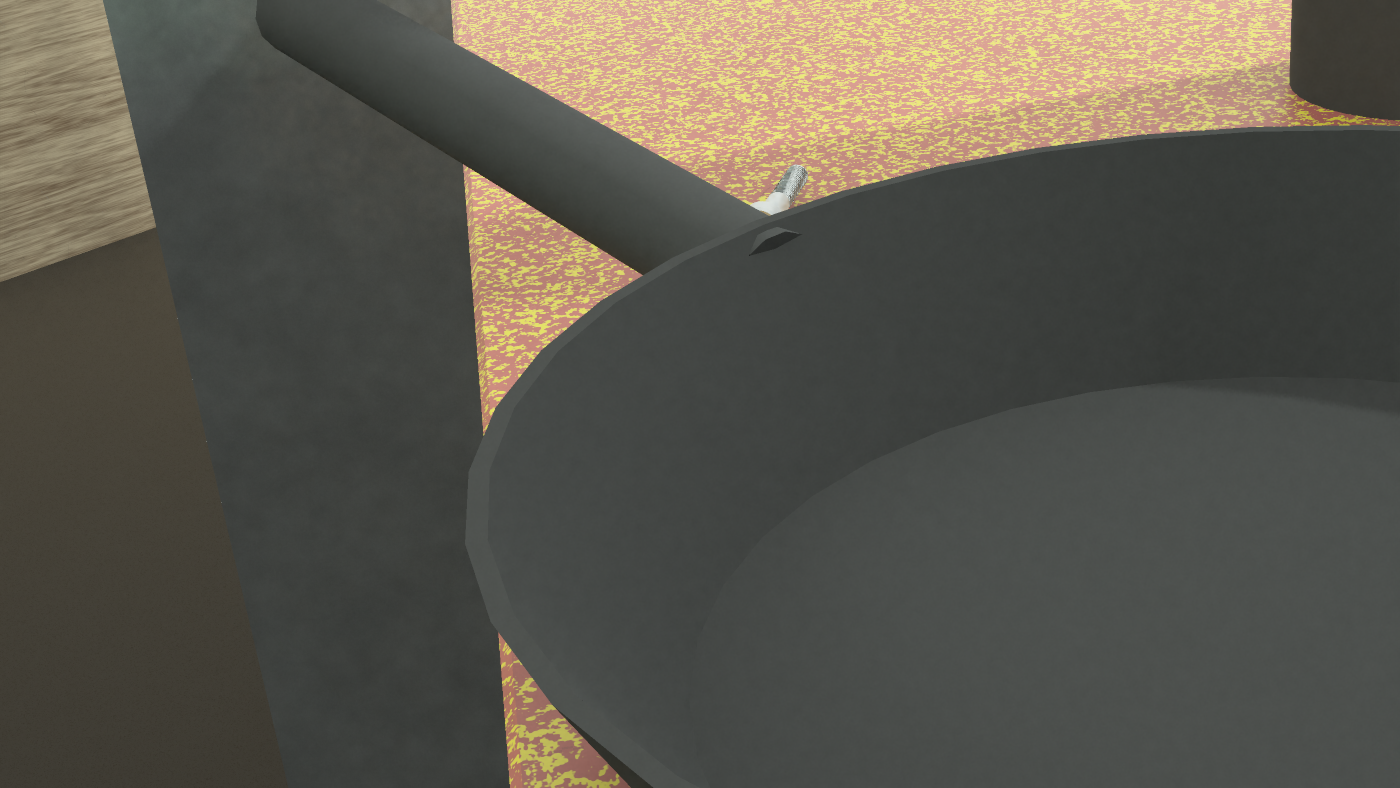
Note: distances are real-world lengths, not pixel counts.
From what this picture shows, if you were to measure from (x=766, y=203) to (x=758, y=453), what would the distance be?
0.139 m

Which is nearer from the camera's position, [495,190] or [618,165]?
[618,165]

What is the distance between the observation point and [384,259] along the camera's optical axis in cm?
136.7

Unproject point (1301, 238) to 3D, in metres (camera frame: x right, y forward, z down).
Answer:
(0.115, 0.363, -0.030)

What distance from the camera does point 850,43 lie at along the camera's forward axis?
0.627 m

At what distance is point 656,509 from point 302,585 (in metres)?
1.202

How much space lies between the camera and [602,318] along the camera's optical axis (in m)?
0.317

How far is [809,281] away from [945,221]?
1.27 inches

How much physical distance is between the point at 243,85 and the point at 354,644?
0.452m

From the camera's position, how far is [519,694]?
11.72 inches

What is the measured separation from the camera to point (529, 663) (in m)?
0.222

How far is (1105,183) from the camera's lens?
0.369 metres

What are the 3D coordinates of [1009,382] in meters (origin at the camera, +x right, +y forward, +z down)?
(0.059, 0.362, -0.002)

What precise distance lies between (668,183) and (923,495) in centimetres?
7.9

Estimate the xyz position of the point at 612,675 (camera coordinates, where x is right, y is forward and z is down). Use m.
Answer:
(-0.012, 0.260, 0.038)

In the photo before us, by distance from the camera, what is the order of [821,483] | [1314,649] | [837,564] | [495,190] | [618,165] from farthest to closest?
1. [495,190]
2. [618,165]
3. [821,483]
4. [837,564]
5. [1314,649]

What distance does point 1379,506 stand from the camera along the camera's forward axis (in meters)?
0.315

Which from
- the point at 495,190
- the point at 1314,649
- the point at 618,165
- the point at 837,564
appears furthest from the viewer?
the point at 495,190

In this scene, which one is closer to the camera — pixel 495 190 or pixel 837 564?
pixel 837 564

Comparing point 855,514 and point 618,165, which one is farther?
point 618,165

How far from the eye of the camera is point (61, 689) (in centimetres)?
191.4

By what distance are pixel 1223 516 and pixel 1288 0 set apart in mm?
353

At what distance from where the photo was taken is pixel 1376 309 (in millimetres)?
358
